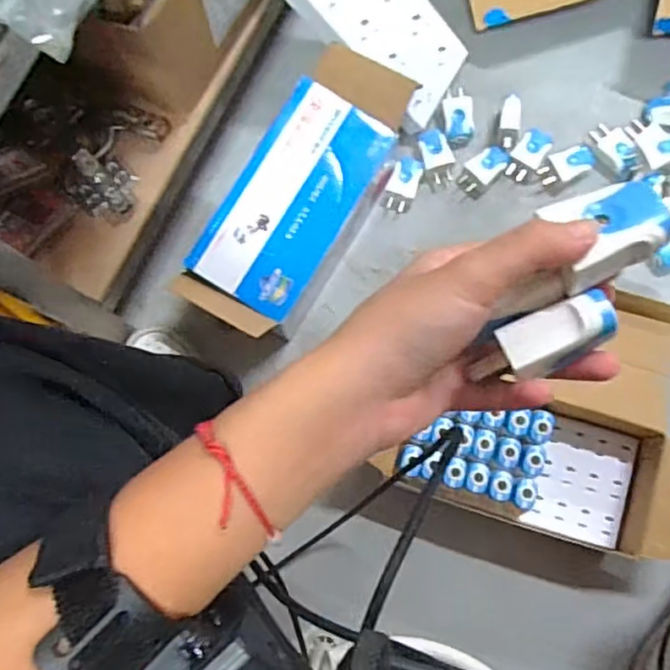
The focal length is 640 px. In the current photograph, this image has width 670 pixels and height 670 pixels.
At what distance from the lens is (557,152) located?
0.664 metres

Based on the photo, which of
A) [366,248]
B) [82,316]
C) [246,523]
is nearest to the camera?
[246,523]

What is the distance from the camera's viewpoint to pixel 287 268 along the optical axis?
597mm

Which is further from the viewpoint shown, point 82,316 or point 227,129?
point 227,129

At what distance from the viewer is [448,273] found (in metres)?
0.216

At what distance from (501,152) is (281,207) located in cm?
24.0

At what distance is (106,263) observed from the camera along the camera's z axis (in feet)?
1.849

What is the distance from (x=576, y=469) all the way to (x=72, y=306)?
47.5 centimetres

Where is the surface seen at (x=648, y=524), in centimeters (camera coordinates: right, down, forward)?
(26.8, 16.3, 53.9)

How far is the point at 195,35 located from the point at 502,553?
0.533 metres

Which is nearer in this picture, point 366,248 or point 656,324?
point 656,324

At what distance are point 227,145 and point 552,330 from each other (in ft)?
1.806

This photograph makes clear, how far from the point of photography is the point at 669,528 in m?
0.534

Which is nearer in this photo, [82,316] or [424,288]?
[424,288]

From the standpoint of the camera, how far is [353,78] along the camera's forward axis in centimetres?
61.3

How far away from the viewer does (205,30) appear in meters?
0.538

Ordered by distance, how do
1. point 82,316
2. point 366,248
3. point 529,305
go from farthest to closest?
point 366,248 → point 82,316 → point 529,305

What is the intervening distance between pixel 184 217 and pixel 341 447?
523 millimetres

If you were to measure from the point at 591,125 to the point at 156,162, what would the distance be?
442 mm

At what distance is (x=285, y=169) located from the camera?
60.7 cm

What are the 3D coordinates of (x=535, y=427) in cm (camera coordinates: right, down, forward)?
(17.7, 8.3, 56.1)

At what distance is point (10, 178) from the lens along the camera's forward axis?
531 millimetres

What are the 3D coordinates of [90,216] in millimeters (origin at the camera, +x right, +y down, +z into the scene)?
(-218, -105, 571)
